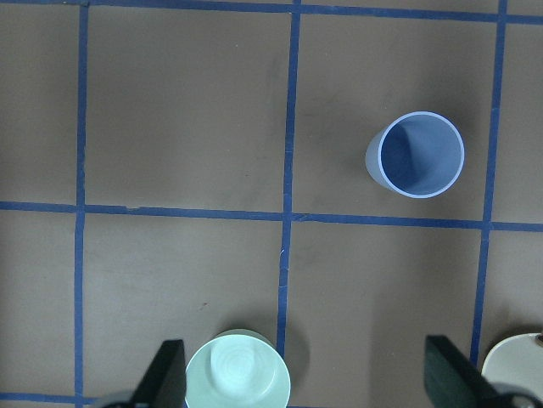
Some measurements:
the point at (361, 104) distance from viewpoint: 45.7 cm.
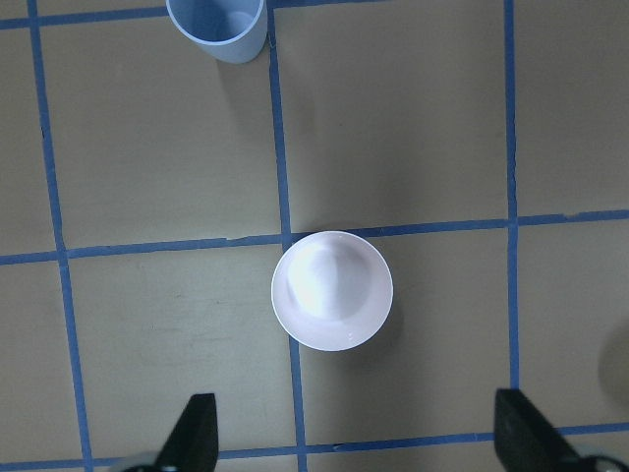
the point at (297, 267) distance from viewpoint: 48.3 cm.
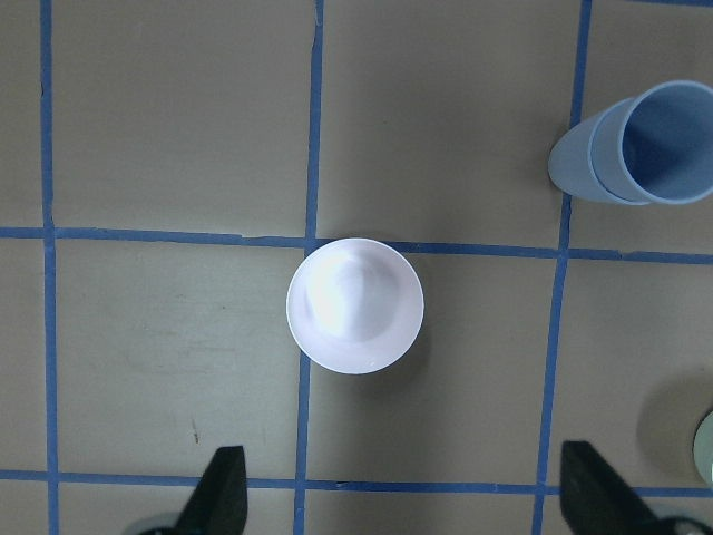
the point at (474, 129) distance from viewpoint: 47.7 cm.
